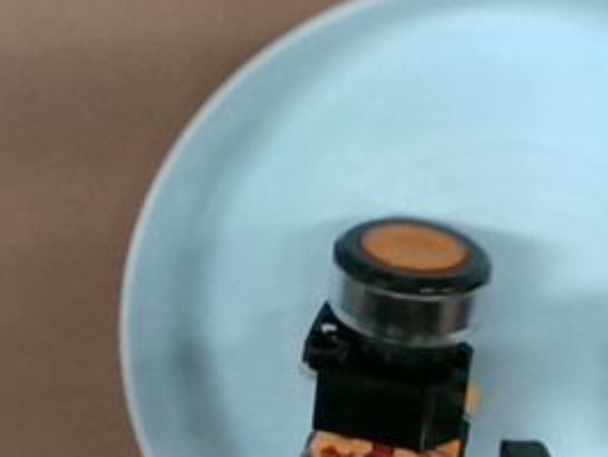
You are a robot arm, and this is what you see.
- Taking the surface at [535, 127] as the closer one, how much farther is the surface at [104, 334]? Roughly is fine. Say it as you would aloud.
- forty-seven millimetres
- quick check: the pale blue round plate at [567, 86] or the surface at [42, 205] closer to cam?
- the pale blue round plate at [567, 86]
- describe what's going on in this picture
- a black push button switch with an orange top and a silvery metal collar is on a pale blue round plate. the plate sits on a plain brown surface and is cut off by the edges of the photo. part of a small dark object pokes in at the bottom edge, to the right of the switch.
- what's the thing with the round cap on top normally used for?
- pressing to control electrical equipment
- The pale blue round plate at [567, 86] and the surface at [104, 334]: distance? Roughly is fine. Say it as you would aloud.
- one hundred thirty-eight millimetres
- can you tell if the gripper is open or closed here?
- no, the gripper's jaws aren't clearly visible, so you can't tell.
